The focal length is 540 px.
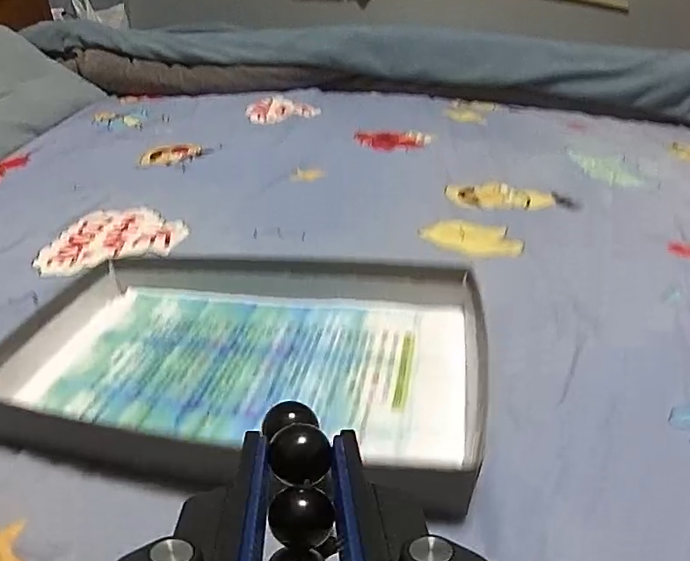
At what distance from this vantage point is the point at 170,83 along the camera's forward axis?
1.223 m

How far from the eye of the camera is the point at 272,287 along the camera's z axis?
0.408 meters

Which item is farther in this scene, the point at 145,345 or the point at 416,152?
the point at 416,152

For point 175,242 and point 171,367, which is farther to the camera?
point 175,242

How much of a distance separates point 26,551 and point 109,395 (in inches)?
4.88

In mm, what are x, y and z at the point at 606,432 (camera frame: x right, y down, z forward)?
(150, 82, 272)

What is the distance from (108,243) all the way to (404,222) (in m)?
0.304

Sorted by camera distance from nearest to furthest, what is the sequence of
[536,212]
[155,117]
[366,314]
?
[366,314]
[536,212]
[155,117]

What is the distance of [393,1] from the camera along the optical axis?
2.134 metres

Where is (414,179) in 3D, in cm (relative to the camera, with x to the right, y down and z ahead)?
(8.7, -12.6, 66.5)

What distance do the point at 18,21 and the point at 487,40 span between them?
58.72 inches

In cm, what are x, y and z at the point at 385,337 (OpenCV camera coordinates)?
(2.7, 3.8, 36.1)

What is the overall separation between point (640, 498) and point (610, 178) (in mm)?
565

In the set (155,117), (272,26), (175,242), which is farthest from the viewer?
(272,26)

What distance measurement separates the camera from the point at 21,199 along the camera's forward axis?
64.6 cm

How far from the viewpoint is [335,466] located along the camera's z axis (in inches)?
4.13

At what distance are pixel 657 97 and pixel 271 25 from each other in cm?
176.8

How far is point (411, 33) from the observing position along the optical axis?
1.191 metres

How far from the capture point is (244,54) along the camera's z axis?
1211mm

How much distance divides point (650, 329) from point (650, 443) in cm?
12.6

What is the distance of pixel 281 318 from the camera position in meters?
0.390

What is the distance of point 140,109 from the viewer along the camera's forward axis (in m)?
1.047

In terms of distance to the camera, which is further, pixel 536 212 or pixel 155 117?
pixel 155 117
